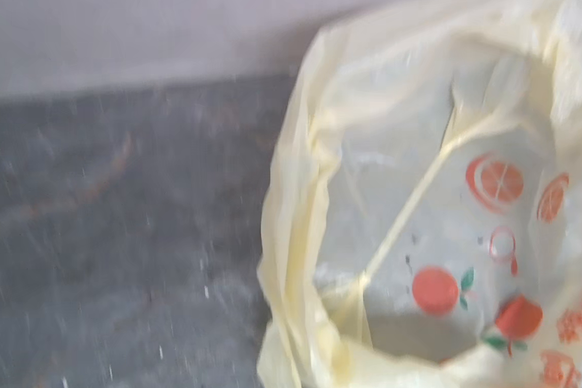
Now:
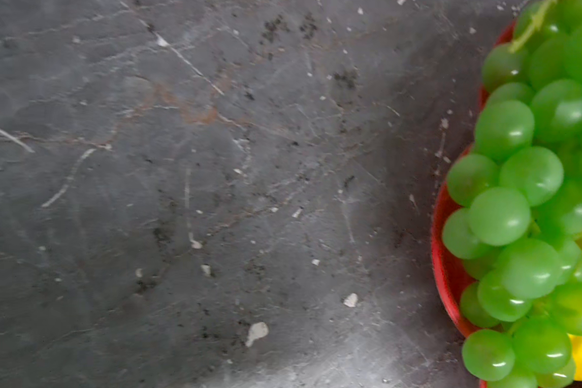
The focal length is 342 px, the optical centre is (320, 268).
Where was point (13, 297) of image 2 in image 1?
out of view
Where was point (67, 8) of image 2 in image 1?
out of view
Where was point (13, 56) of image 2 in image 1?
out of view
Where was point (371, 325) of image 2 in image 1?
out of view
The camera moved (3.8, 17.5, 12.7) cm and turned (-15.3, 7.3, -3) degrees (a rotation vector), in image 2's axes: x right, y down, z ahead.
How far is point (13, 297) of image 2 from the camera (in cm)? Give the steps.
In image 1: out of view, so can't triangulate
Estimated depth ≈ 14.9 cm
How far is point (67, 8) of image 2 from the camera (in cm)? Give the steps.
In image 1: out of view, so can't triangulate
Estimated depth ≈ 15.8 cm
